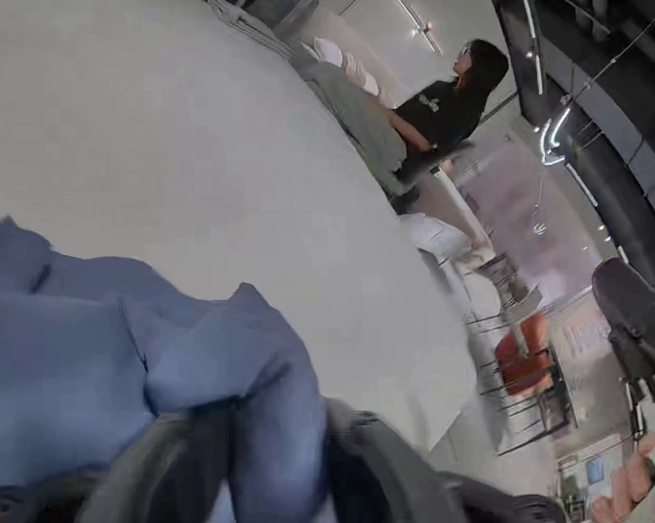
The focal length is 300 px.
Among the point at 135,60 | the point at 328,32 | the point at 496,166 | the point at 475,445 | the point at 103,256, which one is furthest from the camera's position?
the point at 496,166

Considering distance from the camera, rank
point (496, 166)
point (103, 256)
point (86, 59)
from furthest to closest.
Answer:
1. point (496, 166)
2. point (86, 59)
3. point (103, 256)

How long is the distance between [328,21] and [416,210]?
212.9 centimetres

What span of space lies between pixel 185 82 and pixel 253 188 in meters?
0.19

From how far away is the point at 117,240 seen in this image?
14.7 cm

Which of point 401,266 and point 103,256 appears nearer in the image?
point 103,256

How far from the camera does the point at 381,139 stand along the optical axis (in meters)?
1.14

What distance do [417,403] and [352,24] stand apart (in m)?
3.47

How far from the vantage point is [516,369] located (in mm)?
2711

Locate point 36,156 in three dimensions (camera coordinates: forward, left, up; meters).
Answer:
(0.120, 0.182, 0.073)

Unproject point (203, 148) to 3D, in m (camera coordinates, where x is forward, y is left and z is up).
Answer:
(0.262, 0.118, 0.114)

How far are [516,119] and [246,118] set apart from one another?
691.5 centimetres

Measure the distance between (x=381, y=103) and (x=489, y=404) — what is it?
264.6cm

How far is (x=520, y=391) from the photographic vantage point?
258.9cm

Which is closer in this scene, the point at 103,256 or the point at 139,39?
the point at 103,256

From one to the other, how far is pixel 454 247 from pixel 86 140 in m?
2.88

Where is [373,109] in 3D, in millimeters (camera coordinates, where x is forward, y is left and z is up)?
(1107, -204, 612)

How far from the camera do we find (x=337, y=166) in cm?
53.4

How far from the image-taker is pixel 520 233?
5893 mm

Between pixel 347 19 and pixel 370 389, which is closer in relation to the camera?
pixel 370 389

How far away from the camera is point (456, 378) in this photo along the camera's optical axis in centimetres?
45.8

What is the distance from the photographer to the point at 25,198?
0.11 meters

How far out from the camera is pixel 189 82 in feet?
1.03
